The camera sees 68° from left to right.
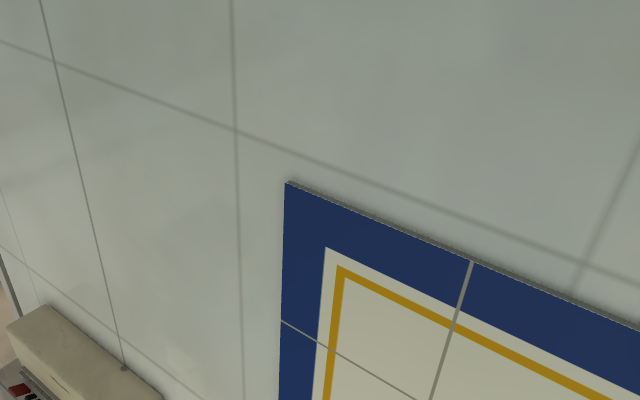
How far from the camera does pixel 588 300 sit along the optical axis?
10.69 inches

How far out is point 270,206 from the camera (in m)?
0.397

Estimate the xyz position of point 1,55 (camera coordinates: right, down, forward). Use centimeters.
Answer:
(-37.9, -17.2, 56.3)

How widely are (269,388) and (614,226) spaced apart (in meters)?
0.398

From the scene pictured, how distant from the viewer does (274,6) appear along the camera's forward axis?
0.312 m

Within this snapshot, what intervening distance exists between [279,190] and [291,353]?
0.174 meters

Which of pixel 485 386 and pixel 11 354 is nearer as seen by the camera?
pixel 485 386

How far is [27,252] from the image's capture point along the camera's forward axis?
2.648 feet

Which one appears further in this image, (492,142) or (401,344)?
(401,344)

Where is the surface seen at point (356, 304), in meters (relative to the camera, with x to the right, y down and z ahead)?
(0.029, 0.083, 0.376)

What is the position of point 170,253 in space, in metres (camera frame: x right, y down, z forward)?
(-0.166, 0.059, 0.526)

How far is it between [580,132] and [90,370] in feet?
2.514

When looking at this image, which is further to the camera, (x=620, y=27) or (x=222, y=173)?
(x=222, y=173)

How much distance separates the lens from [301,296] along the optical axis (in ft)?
1.352

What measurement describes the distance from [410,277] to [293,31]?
18.5 centimetres

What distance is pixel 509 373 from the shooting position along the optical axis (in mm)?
317

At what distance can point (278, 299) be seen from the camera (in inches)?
17.52

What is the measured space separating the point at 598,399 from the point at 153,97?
0.408m

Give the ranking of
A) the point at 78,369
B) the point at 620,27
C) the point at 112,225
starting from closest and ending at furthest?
the point at 620,27, the point at 112,225, the point at 78,369

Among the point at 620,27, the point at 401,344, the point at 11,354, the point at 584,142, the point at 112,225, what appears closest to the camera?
the point at 620,27

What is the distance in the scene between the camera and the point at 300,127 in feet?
1.122

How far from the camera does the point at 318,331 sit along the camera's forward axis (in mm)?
419

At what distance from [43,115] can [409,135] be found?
0.475 meters
